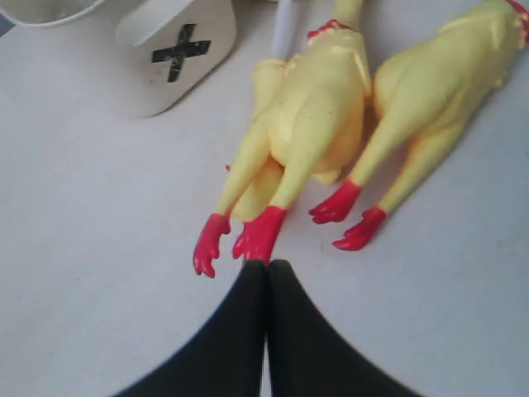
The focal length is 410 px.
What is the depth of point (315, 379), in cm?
6.3
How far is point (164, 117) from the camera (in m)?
0.409
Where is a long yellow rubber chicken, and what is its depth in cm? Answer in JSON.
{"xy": [431, 87], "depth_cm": 28.0}
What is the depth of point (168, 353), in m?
0.318
